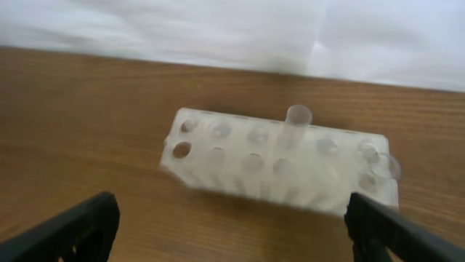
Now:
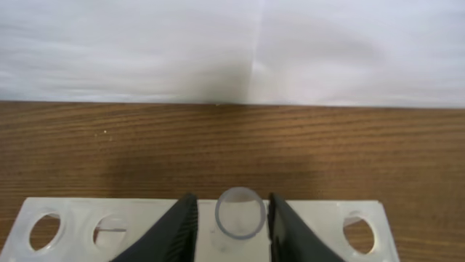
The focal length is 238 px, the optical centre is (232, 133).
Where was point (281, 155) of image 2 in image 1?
[327, 116]
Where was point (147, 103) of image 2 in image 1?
[229, 69]
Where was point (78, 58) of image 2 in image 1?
[190, 32]
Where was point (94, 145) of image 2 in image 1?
[191, 95]
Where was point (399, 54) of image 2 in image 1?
[442, 42]
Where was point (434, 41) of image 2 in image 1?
out of view
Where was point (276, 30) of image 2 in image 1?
[336, 18]
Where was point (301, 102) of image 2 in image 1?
[351, 78]
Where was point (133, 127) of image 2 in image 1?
[218, 85]
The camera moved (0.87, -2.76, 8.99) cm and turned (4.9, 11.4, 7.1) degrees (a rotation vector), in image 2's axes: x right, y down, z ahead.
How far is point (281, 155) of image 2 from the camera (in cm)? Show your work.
Same point in image 1: (327, 116)
Lens distortion: small
Without the rotation = (327, 116) rotated by (-4.9, -11.4, -7.1) degrees = (274, 129)
Parallax in y = 129 - 155 = -26 px
Pixels from centre = 129 - 133 = -4 px
Depth = (focal length * move down - pixels from centre * move ahead) / parallax = (238 * (-2.76) - (-4) * 8.99) / (-26) = (-656.88 - (-35.96)) / (-26) = -620.92 / (-26) = 23.9 cm
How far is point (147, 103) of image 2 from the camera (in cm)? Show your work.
Same point in image 1: (229, 69)
Lens distortion: small
Without the rotation = (229, 69) rotated by (-4.9, -11.4, -7.1) degrees = (175, 93)
Parallax in x = 175 - 147 = 28 px
Pixels from centre = 175 - 232 = -57 px
Depth = (focal length * move right - pixels from centre * move ahead) / parallax = (238 * 0.87 - (-57) * 8.99) / 28 = (207.06 - (-512.43)) / 28 = 719.49 / 28 = 25.7 cm
